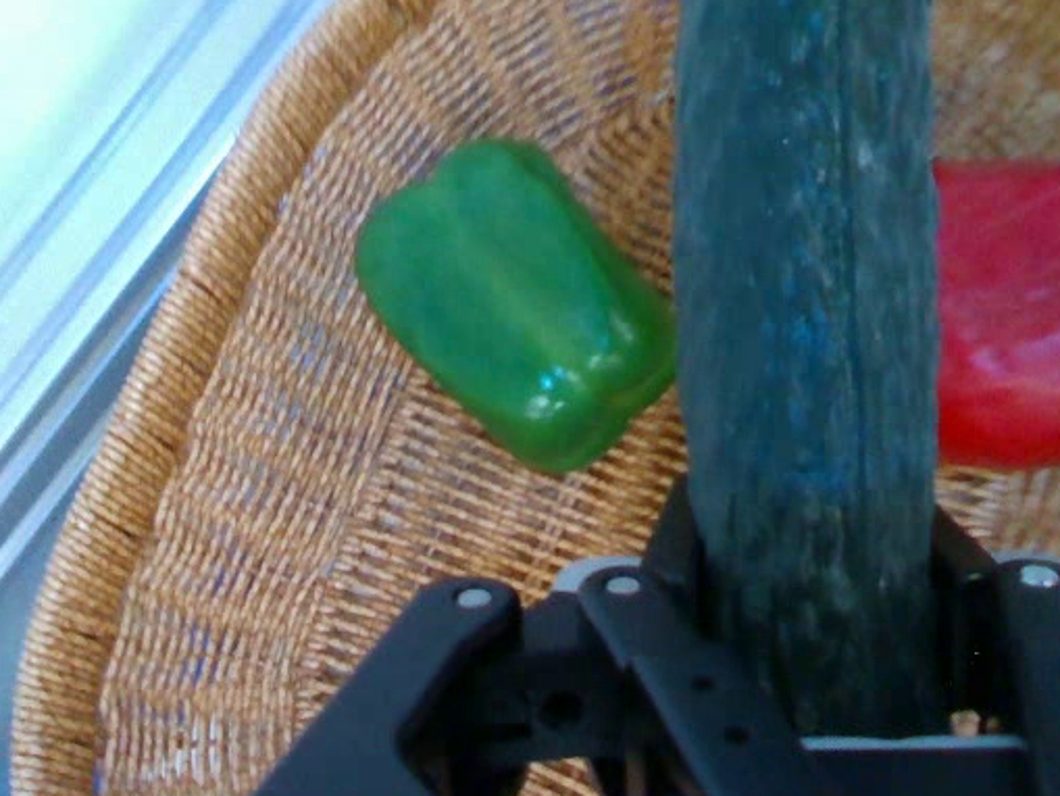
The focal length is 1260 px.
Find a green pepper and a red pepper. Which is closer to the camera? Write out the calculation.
Green pepper: pixel (519, 303), depth ~ 31.6 cm
Red pepper: pixel (1038, 313), depth ~ 28.0 cm
Compare the depths: 28.0 < 31.6
Answer: red pepper
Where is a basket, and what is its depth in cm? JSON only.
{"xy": [248, 513], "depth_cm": 36.3}
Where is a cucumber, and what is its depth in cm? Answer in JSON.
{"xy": [809, 240], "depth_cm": 14.4}
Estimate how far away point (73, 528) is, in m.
0.321
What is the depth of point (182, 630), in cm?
35.0
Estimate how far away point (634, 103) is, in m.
0.389
